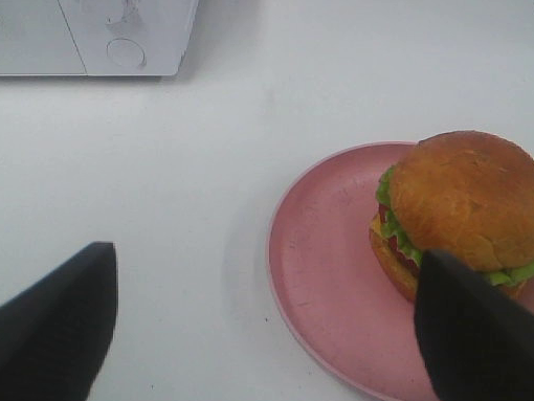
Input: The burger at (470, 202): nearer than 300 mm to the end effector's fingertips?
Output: yep
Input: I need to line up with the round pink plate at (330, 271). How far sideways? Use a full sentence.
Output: The left-right offset of the round pink plate at (330, 271) with respect to the end effector is 43 mm right.
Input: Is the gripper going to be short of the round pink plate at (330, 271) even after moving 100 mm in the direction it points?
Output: yep
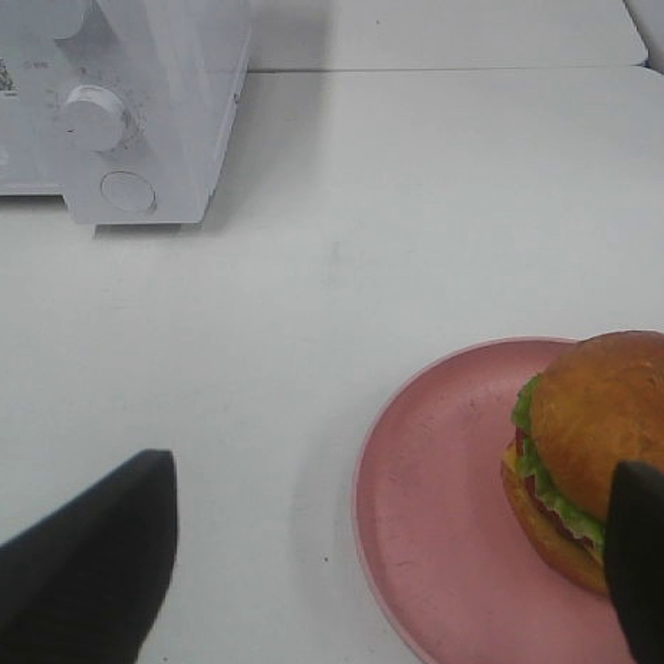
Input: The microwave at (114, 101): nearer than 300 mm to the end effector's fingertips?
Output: nope
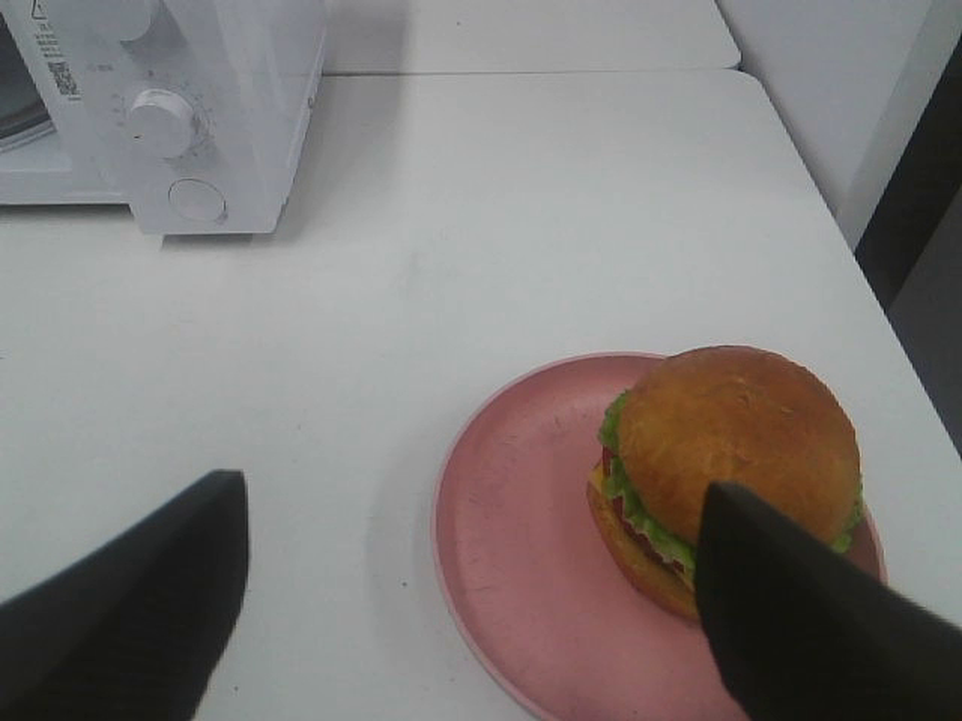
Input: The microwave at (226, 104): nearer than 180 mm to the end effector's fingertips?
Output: nope
